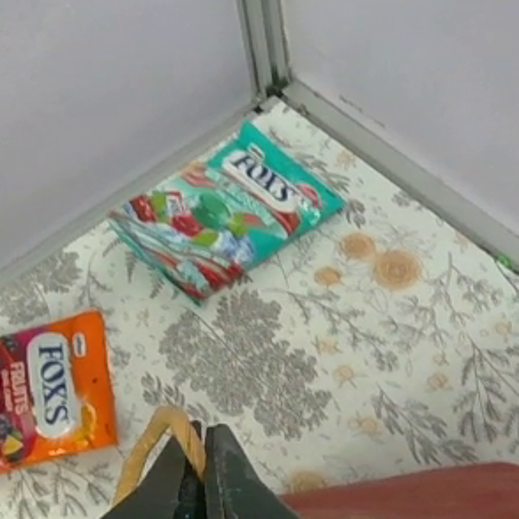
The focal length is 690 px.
- For my lab report, what is the width of the teal packet near (214, 219)?
a) 4.5 centimeters
b) 8.6 centimeters
c) 16.4 centimeters
- c)
